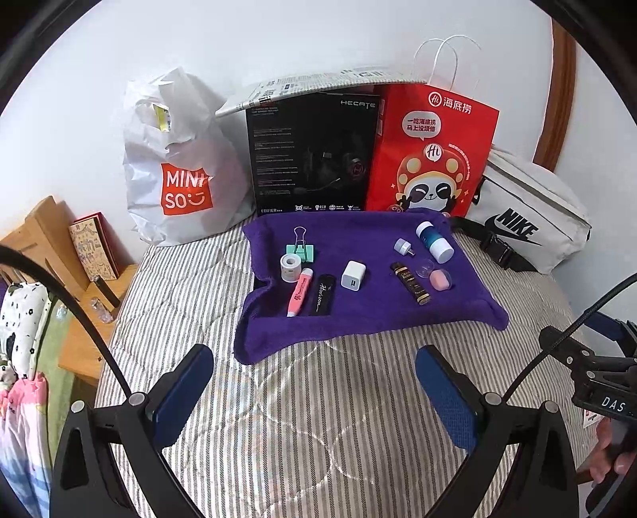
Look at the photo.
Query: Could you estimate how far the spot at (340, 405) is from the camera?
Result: 0.239 meters.
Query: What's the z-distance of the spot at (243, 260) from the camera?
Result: 0.382 meters.
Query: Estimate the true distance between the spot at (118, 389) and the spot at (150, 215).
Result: 0.283 meters.
